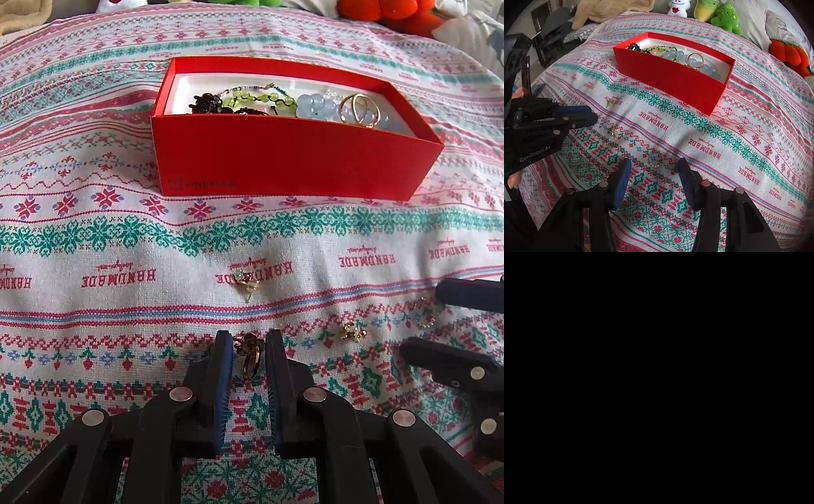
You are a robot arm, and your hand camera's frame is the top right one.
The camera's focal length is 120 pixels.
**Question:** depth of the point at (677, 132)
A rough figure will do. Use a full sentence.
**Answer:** The distance from the camera to the point at (677, 132) is 14 centimetres.

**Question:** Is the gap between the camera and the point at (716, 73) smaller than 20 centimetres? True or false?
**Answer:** True.

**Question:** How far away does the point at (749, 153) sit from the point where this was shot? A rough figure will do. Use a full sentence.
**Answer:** The range from the camera to the point at (749, 153) is 12 centimetres.

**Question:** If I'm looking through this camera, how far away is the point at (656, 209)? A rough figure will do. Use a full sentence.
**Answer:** From the viewpoint of this photo, the point at (656, 209) is 9 centimetres away.

